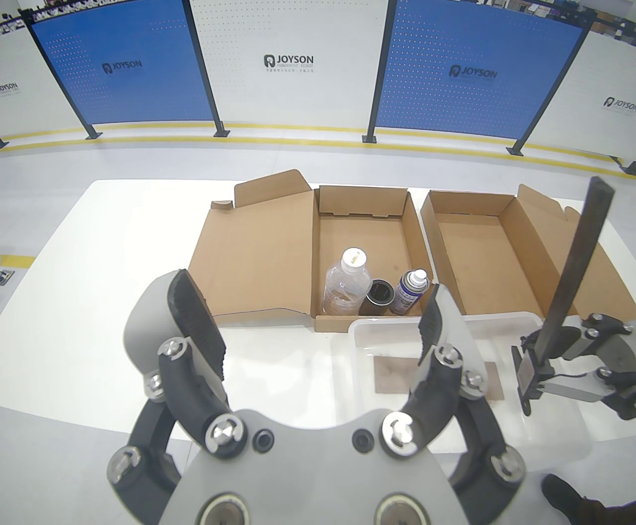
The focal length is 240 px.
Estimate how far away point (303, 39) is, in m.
1.716
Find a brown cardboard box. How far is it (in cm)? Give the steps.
Location: (264, 256)
Edges: (198, 241), (429, 261)
Span in pixels = sqrt((429 - 198)**2 + (261 - 241)**2) = 232 px
Real span ~ 49.5 cm
Depth = focal length * real span / span in pixels = 240 * 49.5 / 232 = 51.2 cm
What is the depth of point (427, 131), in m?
2.236
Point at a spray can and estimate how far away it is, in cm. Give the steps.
Location: (414, 283)
Edges: (398, 282), (418, 299)
Span in pixels = sqrt((418 - 398)**2 + (299 - 282)**2) = 26 px
Real span ~ 4.0 cm
Depth = focal length * real span / span in pixels = 240 * 4.0 / 26 = 36.9 cm
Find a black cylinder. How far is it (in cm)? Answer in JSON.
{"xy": [380, 296], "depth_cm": 40.6}
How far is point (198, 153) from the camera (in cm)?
222.1
